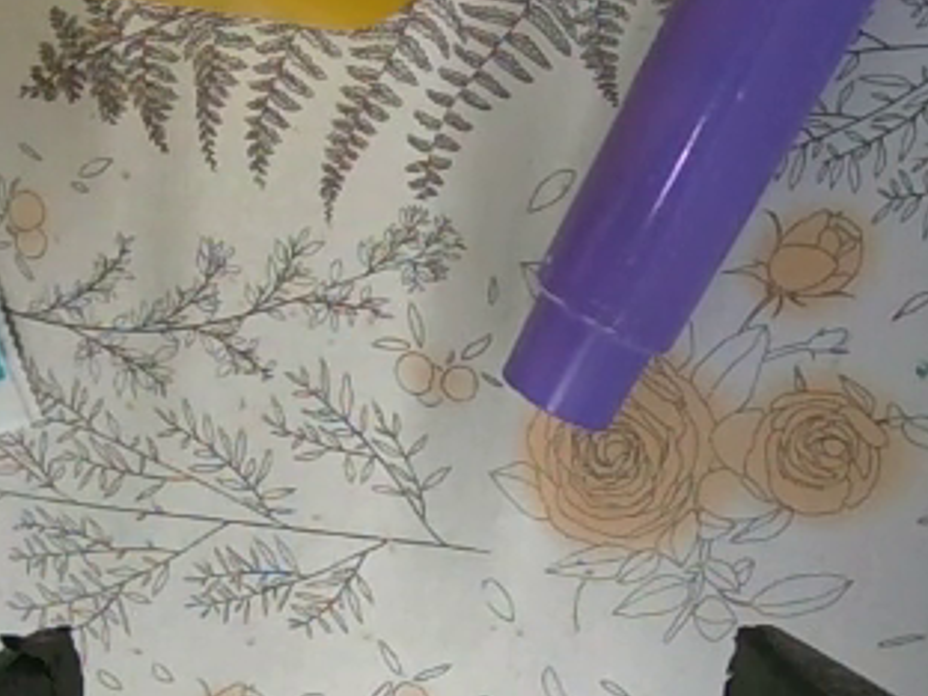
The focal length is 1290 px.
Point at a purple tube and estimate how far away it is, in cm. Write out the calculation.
Location: (748, 52)
Edge pixels: (662, 27), (810, 110)
Apparent size = √((810 − 662)² + (110 − 27)²) = 170 px
Real size ≈ 3.1 cm
Depth = focal length × real size ÷ apparent size = 1290 × 3.1 ÷ 170 = 23.5 cm
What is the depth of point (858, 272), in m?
0.259
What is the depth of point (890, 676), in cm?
27.1
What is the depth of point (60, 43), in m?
0.301
